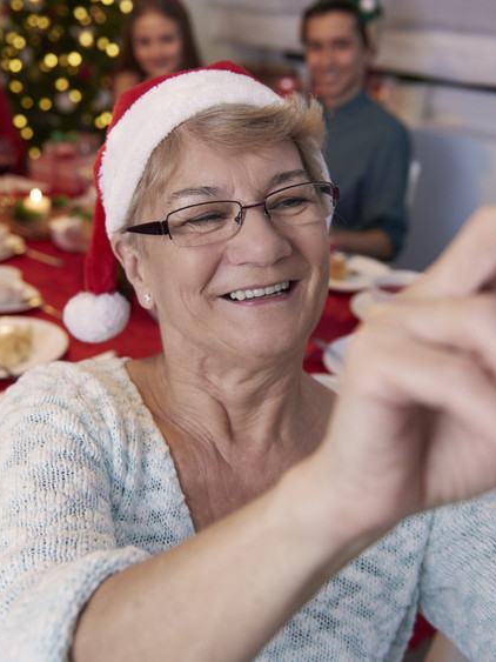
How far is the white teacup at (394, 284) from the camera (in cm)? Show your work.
Edge pixels: (376, 294), (419, 272)
True size ≈ 13.8 cm
Apparent size = √((419 - 376)² + (294 - 272)²) = 48 px
Focal length ≈ 690 px
Distance = focal length · true size / apparent size = 690 · 13.8 / 48 = 198.4 cm
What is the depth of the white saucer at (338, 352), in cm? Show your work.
Edge pixels: (345, 335), (335, 376)
True size ≈ 9.2 cm
Apparent size = √((345 - 335)² + (376 - 335)²) = 42 px
Distance = focal length · true size / apparent size = 690 · 9.2 / 42 = 151.1 cm
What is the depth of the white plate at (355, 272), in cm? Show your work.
Edge pixels: (332, 290), (374, 259)
True size ≈ 16.5 cm
Apparent size = √((374 - 332)² + (290 - 259)²) = 52 px
Distance = focal length · true size / apparent size = 690 · 16.5 / 52 = 218.9 cm
